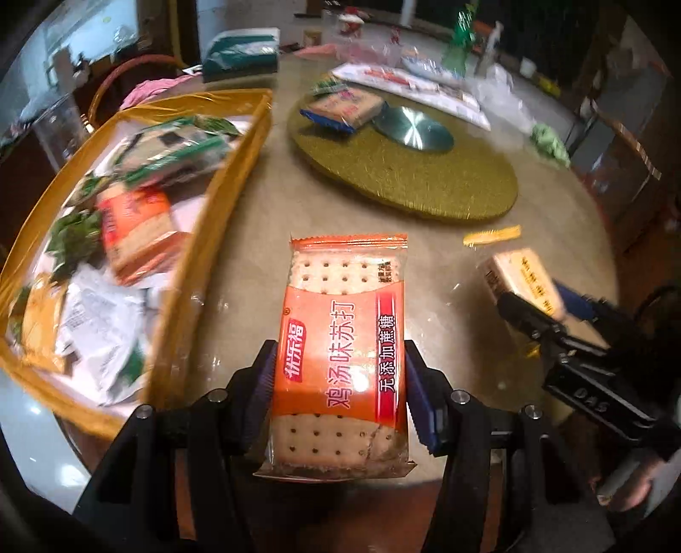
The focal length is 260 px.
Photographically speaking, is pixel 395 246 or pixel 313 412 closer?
pixel 313 412

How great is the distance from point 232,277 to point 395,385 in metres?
0.15

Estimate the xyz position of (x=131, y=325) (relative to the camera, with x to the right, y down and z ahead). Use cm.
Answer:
(-10.9, 2.3, 10.6)

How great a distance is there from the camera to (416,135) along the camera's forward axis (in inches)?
11.39

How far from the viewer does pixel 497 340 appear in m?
0.19

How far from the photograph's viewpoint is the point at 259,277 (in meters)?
0.19

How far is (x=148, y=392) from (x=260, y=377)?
0.168 ft

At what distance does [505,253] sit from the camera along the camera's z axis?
0.16 metres

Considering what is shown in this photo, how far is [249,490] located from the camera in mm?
118

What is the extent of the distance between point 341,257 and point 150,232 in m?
0.12

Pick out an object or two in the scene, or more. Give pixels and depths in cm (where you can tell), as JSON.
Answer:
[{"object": "orange soda-cracker pack", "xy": [336, 298], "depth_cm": 11.7}, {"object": "round gold turntable", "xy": [404, 183], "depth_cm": 24.0}, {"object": "silver hub", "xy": [413, 128], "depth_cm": 29.8}, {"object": "teal tissue box", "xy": [238, 51]}, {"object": "green cloth", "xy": [551, 143]}, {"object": "gold-rimmed tray", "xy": [243, 170], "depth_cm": 17.9}]

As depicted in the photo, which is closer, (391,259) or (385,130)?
(391,259)

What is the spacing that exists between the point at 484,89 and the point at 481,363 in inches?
25.36

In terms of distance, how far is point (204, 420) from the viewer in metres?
0.06

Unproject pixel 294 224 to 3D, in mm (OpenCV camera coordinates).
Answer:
(-37, -50, 222)

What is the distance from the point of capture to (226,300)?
18.0 centimetres

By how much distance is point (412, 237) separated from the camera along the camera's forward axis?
23.1 cm

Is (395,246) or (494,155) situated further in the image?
(494,155)
